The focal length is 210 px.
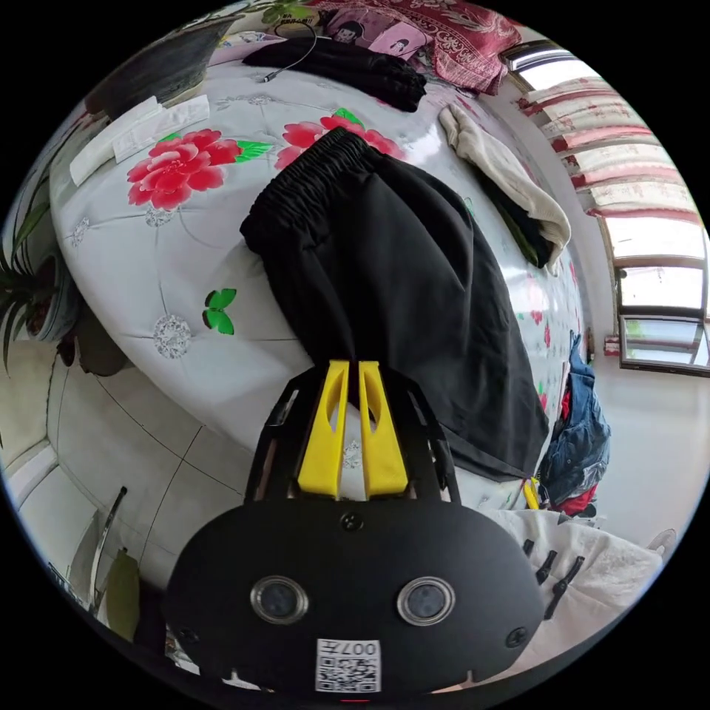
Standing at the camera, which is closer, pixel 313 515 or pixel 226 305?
pixel 313 515

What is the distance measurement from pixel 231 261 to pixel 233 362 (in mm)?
77

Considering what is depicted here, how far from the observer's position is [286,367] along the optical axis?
0.505 feet

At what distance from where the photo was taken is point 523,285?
37.0 centimetres

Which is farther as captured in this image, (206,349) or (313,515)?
(206,349)

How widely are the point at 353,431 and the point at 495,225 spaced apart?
1.511ft

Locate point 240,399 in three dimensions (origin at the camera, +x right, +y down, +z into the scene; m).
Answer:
(-0.088, 0.028, 0.140)

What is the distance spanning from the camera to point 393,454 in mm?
71

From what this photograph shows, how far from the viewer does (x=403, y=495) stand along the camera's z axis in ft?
0.198

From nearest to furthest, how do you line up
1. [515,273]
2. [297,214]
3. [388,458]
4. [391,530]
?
[391,530] → [388,458] → [297,214] → [515,273]

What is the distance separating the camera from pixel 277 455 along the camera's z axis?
0.068 metres

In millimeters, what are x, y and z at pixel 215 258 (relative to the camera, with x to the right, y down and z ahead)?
(-109, -79, 124)

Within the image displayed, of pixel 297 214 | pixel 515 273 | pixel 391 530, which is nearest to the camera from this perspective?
pixel 391 530

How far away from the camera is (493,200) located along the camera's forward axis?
31.1cm

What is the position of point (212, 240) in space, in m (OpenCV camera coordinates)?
(-0.113, -0.095, 0.121)

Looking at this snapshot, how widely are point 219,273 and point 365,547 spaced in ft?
0.585

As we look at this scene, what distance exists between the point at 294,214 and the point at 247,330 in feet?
0.284

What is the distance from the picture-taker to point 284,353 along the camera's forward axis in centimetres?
15.3

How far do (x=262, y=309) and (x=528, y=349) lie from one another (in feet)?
1.702

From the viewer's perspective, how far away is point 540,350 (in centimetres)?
42.8

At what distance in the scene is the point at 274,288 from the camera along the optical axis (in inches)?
5.54

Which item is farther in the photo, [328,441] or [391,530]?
[328,441]

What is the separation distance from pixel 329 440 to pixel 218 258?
15.3cm
